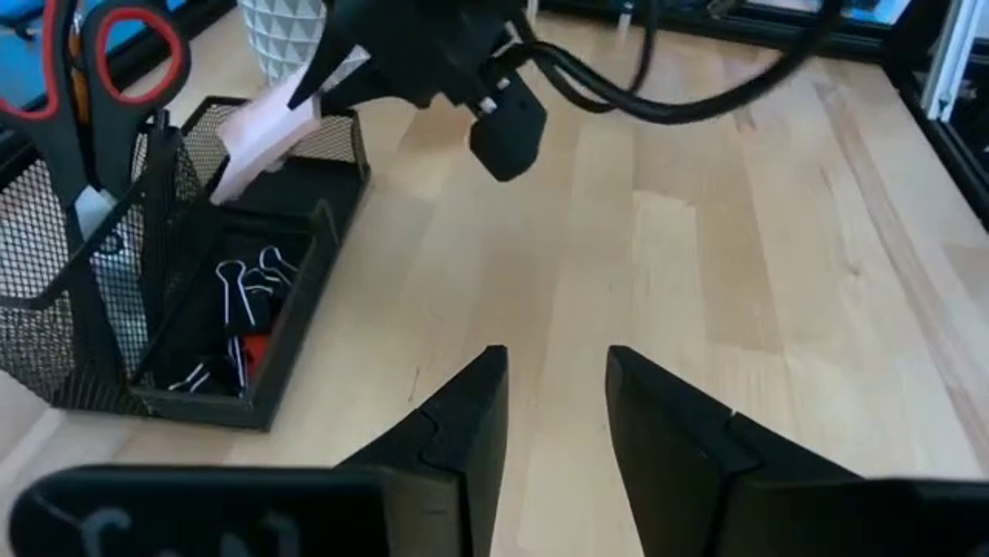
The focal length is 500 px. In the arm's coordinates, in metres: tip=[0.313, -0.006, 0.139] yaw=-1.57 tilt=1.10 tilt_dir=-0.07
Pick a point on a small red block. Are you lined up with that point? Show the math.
Small red block: pixel (252, 355)
Spot straight below the gripper: (484, 554)
Offset right in the picture ≈ -0.120 m
Offset up in the picture ≈ 0.084 m
Picture right, in the arm's axes = (cos(yaw), sin(yaw)) = (cos(-1.57), sin(-1.57)) = (0.001, -1.000)
Picture up, in the arm's axes = (-sin(yaw), cos(yaw)) = (1.000, 0.001)
Move = offset right × picture right + offset up × picture up = -0.120 × (0.001, -1.000) + 0.084 × (1.000, 0.001) = (0.084, 0.120) m
New position = tip + move = (0.313, -0.006) + (0.084, 0.120) = (0.397, 0.114) m
Distance to move = √(0.084² + 0.120²) = 0.146 m
Lined up (within 0.02 m)? 0.146 ≥ 0.02, so no
